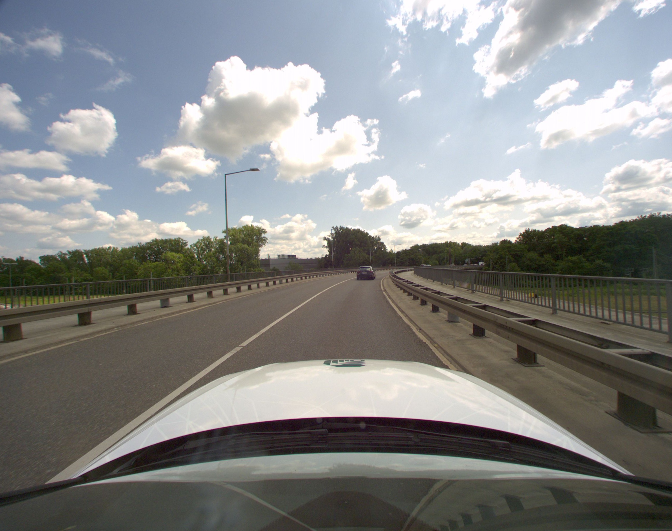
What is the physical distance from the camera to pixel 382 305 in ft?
32.2

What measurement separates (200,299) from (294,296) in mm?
4253

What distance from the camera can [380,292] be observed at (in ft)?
45.6

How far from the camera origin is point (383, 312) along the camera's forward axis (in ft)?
27.3

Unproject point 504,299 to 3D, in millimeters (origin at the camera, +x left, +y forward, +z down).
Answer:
(-5788, 8892, 1240)

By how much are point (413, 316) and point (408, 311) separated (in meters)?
0.82

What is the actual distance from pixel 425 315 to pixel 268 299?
7201mm

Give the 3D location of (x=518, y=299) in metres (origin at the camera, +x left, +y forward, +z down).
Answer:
(-5.49, 7.75, 1.09)

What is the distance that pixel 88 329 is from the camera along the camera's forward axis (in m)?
6.01

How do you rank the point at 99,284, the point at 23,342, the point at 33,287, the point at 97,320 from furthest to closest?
the point at 99,284, the point at 33,287, the point at 97,320, the point at 23,342

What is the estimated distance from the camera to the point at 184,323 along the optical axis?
6.90 metres

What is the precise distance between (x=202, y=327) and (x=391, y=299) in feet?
24.1

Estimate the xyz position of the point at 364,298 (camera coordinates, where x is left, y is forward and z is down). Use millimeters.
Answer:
(-1071, 11548, 1578)

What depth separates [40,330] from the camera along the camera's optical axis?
233 inches

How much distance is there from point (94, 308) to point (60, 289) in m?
3.53

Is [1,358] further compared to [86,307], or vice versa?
[86,307]

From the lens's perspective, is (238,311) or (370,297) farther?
(370,297)

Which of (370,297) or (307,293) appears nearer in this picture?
(370,297)

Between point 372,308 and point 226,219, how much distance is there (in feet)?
47.8

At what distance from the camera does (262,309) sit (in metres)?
9.05

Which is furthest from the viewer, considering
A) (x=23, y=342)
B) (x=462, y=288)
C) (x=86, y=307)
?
(x=462, y=288)

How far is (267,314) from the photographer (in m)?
7.98

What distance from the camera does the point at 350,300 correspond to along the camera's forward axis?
11111mm
